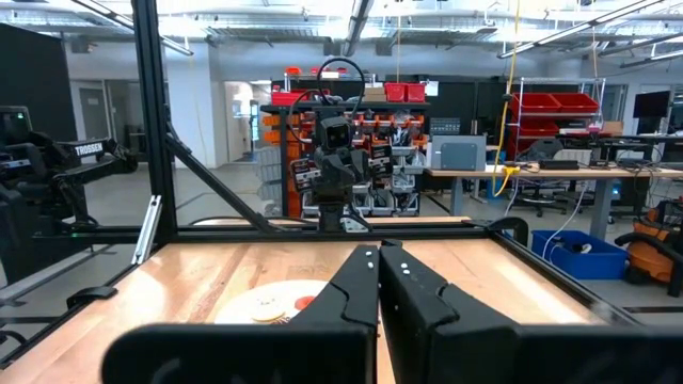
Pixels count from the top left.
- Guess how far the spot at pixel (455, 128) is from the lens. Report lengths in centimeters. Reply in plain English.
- The distance between the lens and the spot at pixel (455, 128) is 393.8 centimeters.
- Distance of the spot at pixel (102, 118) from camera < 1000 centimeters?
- yes
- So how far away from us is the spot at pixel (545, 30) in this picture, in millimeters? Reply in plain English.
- From the lens, the spot at pixel (545, 30) is about 4560 millimeters away.
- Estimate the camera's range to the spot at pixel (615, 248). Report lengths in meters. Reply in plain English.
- In this image, the depth of the spot at pixel (615, 248) is roughly 2.380 meters.
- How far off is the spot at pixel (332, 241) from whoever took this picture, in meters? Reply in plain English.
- The camera is separated from the spot at pixel (332, 241) by 0.761 meters.
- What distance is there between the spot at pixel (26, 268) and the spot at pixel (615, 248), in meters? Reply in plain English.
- Straight-line distance, the spot at pixel (26, 268) to the spot at pixel (615, 248): 4.142 meters.
